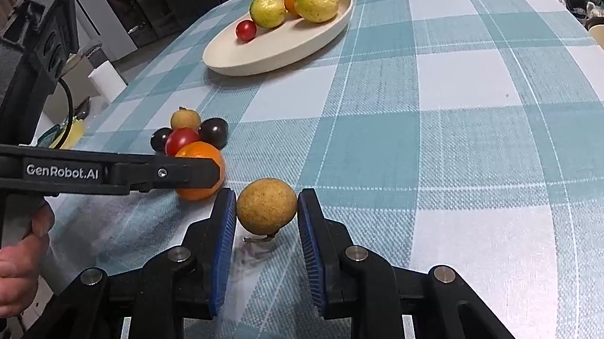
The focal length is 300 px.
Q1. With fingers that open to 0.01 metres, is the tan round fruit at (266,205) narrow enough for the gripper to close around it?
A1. no

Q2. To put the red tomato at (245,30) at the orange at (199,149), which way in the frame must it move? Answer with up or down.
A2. down

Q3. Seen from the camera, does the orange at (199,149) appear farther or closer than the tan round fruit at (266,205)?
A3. farther

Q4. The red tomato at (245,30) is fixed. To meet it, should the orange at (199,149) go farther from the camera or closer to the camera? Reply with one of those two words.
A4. farther

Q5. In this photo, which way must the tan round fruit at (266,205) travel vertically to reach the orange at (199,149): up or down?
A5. up

